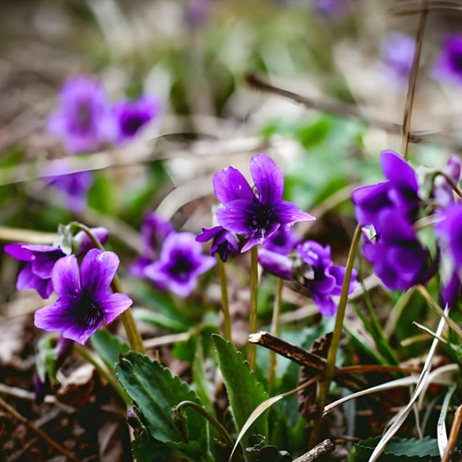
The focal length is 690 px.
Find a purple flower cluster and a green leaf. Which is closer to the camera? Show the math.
Purple flower cluster: pixel (394, 224), depth ≈ 13.0 cm
Green leaf: pixel (240, 386), depth ≈ 16.1 cm
Compare the depths: 13.0 < 16.1
Answer: purple flower cluster
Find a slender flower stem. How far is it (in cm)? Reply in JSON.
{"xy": [334, 338], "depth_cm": 16.0}
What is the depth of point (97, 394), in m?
0.204
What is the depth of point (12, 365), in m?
0.226
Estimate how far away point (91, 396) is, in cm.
20.3
